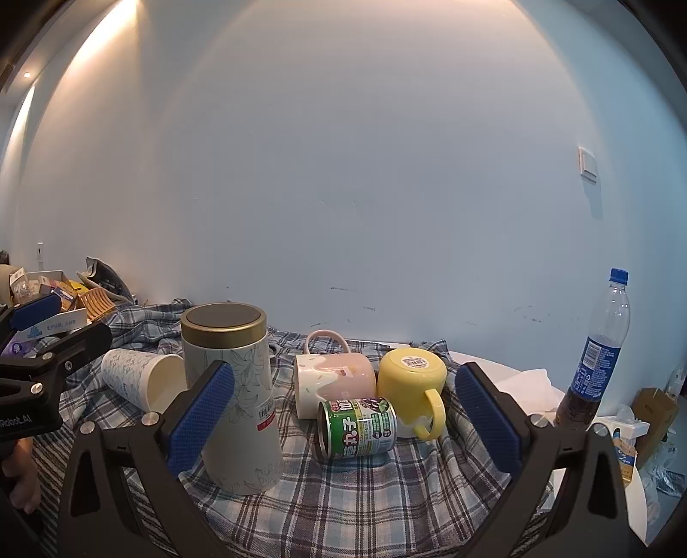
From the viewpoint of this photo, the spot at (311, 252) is 555 mm away.
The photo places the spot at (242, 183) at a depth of 530 mm.
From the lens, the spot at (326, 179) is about 523 mm away.
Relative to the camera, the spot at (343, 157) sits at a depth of 513 mm.
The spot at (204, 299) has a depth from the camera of 585 mm.
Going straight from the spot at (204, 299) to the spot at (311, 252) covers 293 mm.
